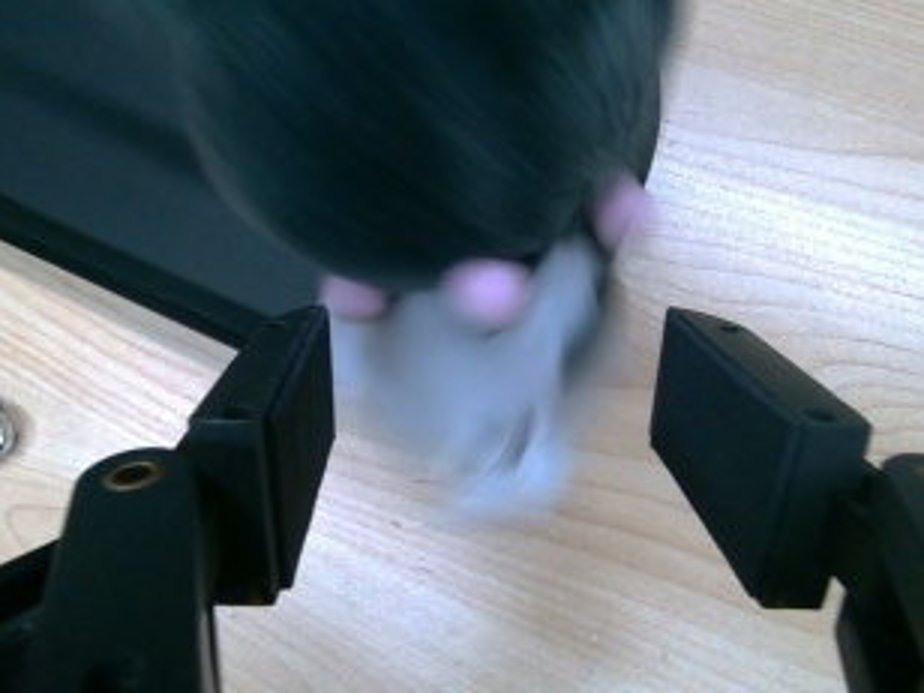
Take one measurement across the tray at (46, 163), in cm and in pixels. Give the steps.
Real size ≈ 9.0 cm
Opposite edges: (9, 243), (114, 21)
Apparent size = √((114 − 9)² + (243 − 21)²) = 246 px
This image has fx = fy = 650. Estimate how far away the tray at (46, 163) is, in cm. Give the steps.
Distance = focal length × real size / apparent size = 650 × 9.0 / 246 = 23.8 cm
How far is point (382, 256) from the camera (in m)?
0.109
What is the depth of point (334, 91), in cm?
9.1
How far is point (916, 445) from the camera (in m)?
0.182
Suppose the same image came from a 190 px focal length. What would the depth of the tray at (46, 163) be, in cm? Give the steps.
Distance = focal length × real size / apparent size = 190 × 9.0 / 246 = 7.0 cm
